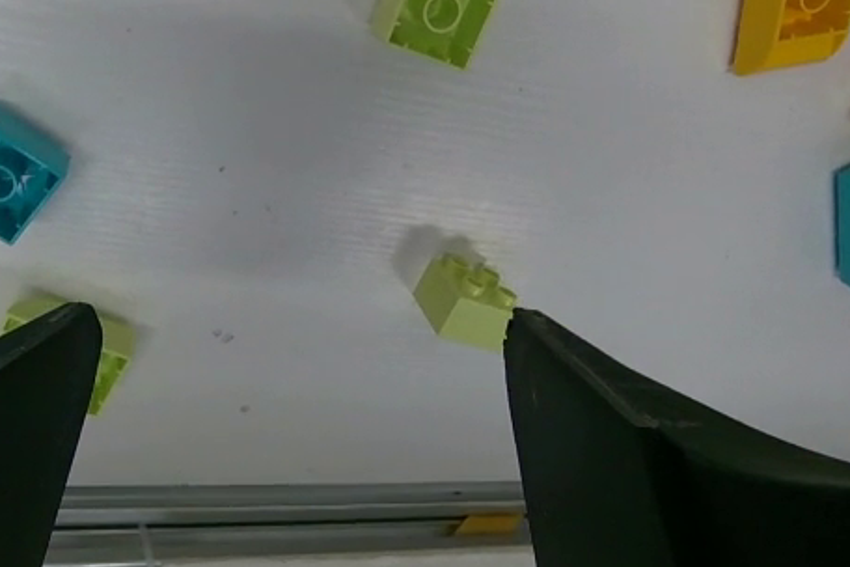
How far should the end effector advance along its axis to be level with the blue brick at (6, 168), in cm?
8.2 centimetres

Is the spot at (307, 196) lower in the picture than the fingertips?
no

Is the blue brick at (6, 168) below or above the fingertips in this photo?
above

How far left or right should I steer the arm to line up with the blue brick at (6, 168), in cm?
9.4 centimetres to the left

